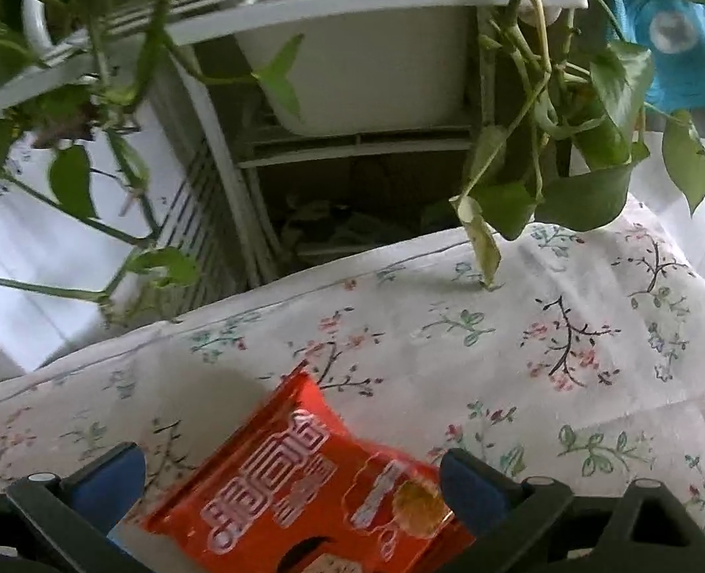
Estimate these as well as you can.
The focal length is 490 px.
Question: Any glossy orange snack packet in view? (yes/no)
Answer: Yes.

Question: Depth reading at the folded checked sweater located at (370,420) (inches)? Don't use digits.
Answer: No folded checked sweater visible.

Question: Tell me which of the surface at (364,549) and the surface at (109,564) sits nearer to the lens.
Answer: The surface at (109,564).

